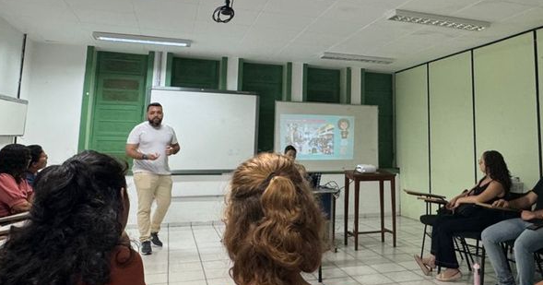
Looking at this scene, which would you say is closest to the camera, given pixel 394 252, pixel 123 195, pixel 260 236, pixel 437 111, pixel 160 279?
pixel 260 236

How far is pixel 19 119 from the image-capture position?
630 cm

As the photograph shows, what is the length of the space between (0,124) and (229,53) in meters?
3.02

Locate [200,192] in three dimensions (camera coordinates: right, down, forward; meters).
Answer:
(-1.02, 0.72, 7.08)

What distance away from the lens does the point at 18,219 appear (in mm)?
3458

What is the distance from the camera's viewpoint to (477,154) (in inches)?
222

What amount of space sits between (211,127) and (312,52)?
78.8 inches

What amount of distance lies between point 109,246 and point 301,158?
20.2 feet

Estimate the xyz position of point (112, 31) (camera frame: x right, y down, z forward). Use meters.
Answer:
(-2.01, -1.48, 5.87)

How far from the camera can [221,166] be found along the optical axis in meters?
7.17

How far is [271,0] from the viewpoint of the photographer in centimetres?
412

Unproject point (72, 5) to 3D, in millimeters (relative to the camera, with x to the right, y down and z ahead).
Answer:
(-2029, -1460, 4737)

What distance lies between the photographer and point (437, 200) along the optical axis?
16.2 feet

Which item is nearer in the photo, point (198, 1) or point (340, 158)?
point (198, 1)

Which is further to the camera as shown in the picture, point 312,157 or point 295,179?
point 312,157

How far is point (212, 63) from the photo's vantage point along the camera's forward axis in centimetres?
728

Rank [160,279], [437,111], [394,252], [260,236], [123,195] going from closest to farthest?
[260,236]
[123,195]
[160,279]
[394,252]
[437,111]

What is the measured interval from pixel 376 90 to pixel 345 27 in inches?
127

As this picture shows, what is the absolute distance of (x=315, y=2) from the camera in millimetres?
4085

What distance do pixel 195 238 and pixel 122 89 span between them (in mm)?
2659

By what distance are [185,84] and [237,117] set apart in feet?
3.27

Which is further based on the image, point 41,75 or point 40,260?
point 41,75

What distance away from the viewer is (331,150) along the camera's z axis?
7529 millimetres
